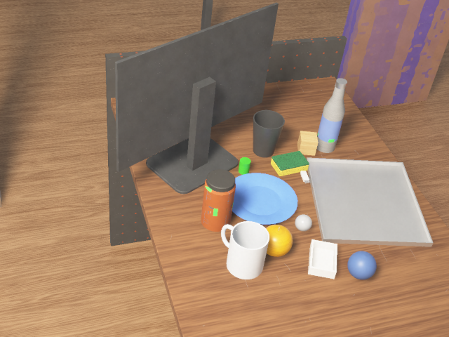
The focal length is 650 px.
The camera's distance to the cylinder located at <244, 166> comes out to 5.8 feet.
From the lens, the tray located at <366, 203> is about 5.7 feet away.
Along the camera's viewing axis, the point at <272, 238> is 5.0 feet out.
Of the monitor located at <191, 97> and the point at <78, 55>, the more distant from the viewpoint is the point at <78, 55>.
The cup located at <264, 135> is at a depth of 5.9 feet.
